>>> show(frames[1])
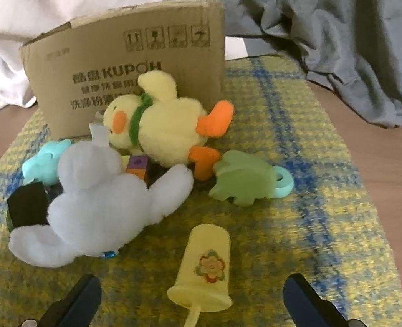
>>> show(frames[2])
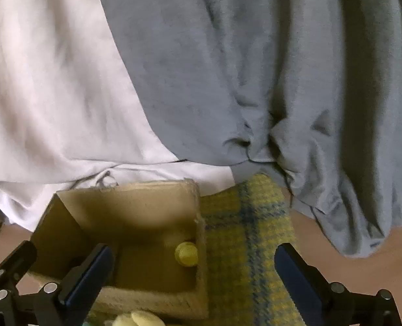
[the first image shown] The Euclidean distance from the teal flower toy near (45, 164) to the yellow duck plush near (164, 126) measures 0.146 m.
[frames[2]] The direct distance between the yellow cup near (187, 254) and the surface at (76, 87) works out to 0.318 m.
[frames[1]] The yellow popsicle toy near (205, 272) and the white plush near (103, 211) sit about 0.081 m from each other.
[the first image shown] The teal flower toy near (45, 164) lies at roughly 0.229 m from the camera.
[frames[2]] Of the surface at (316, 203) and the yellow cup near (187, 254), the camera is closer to the yellow cup near (187, 254).
